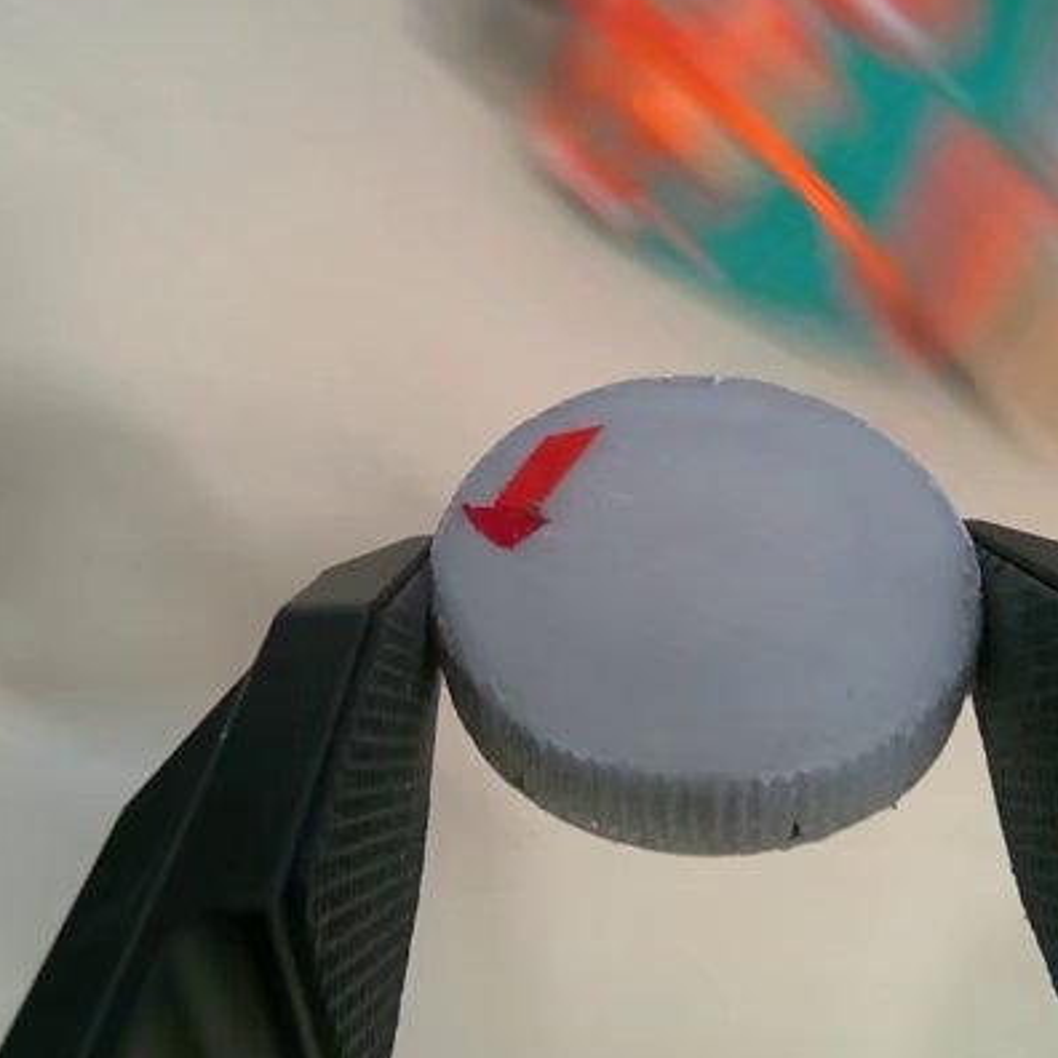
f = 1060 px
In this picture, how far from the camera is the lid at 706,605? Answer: 9 centimeters
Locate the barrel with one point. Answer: not visible
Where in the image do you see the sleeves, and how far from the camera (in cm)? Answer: can't see any sleeves
